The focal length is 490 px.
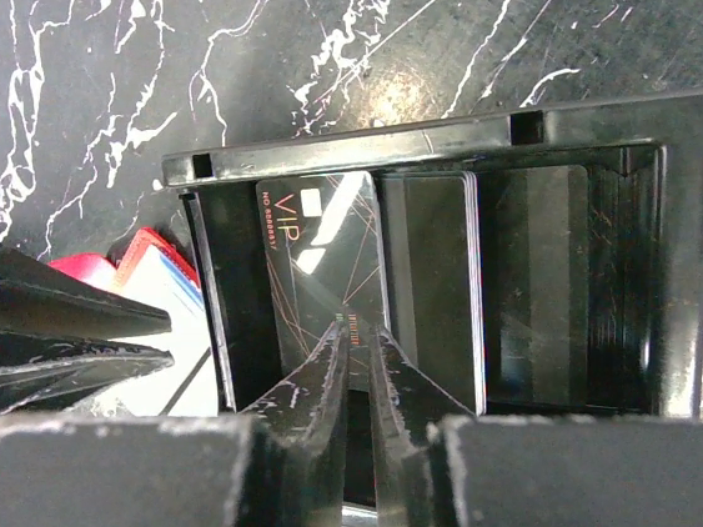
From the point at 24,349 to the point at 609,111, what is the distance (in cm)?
19.9

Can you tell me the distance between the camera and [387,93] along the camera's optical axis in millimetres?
194

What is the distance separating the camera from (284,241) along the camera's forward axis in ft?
0.689

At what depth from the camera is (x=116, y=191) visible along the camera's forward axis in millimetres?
269

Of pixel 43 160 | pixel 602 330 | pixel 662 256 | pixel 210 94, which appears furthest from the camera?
pixel 43 160

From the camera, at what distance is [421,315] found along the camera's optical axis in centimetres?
17.7

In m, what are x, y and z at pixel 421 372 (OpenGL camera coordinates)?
(0.014, -0.023, -0.100)

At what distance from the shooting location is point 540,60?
0.168 meters

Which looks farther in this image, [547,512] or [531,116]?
[531,116]

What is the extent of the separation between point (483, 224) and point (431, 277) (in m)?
0.028

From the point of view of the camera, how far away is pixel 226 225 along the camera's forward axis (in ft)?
0.648

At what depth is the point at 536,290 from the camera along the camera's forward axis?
0.567 ft

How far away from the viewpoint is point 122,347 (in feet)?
0.692

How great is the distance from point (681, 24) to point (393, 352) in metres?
0.137

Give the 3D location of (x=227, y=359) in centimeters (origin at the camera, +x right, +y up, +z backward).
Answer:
(-5.1, -4.0, -20.3)

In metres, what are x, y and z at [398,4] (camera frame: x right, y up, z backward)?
(0.018, 0.098, -0.184)

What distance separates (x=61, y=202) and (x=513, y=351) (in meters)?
0.265

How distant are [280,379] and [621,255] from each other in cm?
11.5

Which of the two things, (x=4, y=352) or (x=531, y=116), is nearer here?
(x=531, y=116)

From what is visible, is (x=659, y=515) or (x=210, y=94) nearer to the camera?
(x=659, y=515)

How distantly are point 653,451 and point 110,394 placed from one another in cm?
33.1

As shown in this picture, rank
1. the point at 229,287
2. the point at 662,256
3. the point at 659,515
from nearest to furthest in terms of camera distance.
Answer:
the point at 659,515, the point at 662,256, the point at 229,287

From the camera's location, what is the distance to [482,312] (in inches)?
6.62
